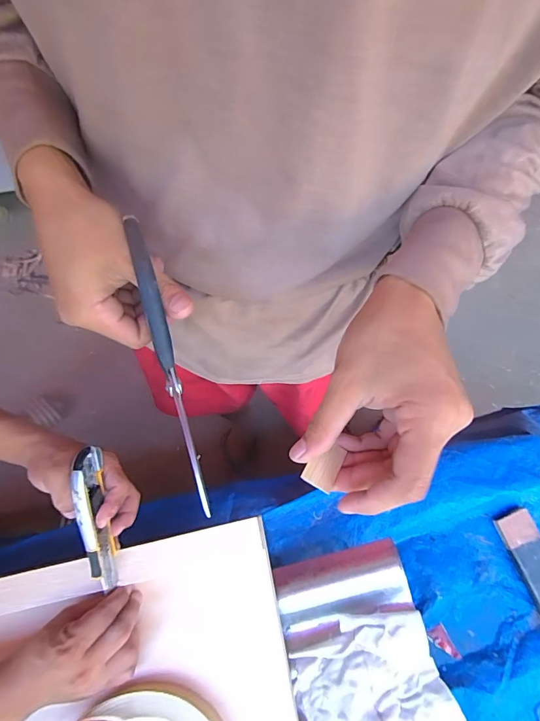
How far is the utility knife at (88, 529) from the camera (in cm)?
43.2
